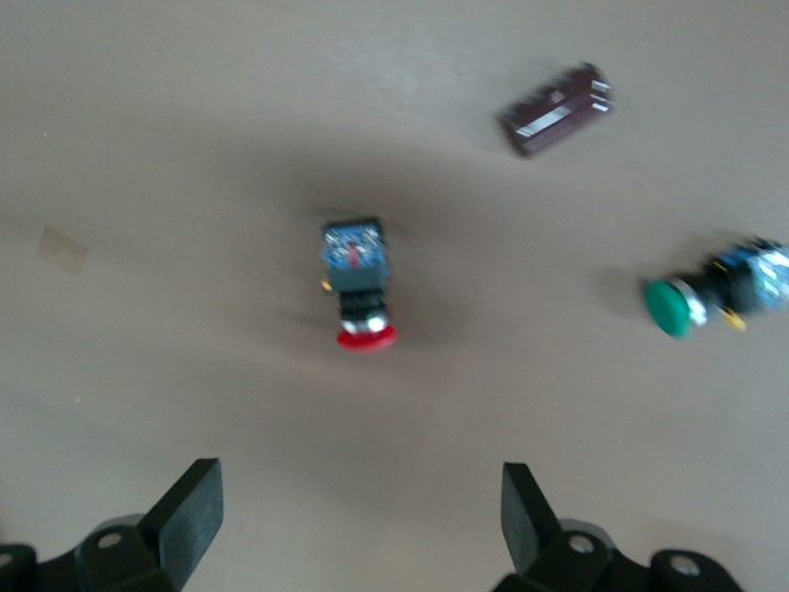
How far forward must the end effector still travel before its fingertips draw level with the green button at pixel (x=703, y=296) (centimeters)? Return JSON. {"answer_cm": 12.4}
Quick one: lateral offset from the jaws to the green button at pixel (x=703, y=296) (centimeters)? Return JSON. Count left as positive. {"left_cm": -19.5}
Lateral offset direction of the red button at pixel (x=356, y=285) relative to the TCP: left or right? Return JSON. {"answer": "left"}
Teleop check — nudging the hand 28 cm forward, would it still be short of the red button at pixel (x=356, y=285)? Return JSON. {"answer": false}
